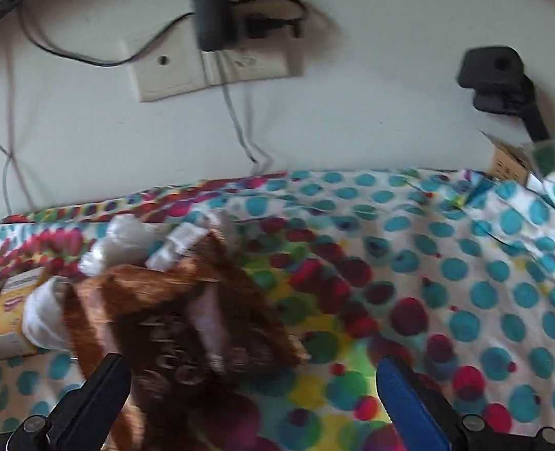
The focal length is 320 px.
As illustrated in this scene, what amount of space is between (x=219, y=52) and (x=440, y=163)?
0.28 meters

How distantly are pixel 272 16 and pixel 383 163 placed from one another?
210 mm

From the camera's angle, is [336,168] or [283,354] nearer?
[283,354]

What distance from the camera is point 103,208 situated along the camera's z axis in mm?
371

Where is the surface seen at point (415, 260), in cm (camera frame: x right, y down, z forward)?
(10.4, 2.4, 22.1)

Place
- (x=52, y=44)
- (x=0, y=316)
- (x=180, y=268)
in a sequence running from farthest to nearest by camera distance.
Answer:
(x=52, y=44), (x=0, y=316), (x=180, y=268)

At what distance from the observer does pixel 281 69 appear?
0.30 metres

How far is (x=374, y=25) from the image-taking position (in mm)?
274

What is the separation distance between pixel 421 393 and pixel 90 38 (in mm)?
423

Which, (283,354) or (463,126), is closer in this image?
(283,354)

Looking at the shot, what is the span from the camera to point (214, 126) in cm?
34.8

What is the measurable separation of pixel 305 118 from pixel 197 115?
4.74 inches

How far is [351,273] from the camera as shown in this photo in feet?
0.75

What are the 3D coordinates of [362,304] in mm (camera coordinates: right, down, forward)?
(55, 49, 194)

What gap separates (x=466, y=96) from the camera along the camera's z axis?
30.4cm

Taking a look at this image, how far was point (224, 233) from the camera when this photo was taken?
0.25 meters

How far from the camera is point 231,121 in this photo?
1.131 ft

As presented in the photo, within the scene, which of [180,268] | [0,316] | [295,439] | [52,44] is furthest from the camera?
[52,44]

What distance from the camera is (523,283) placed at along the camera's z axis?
0.627ft

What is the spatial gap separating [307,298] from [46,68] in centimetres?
41.0

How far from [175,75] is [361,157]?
0.23m

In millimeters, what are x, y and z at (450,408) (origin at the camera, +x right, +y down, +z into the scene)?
(51, 49, 69)

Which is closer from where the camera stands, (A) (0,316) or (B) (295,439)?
(B) (295,439)
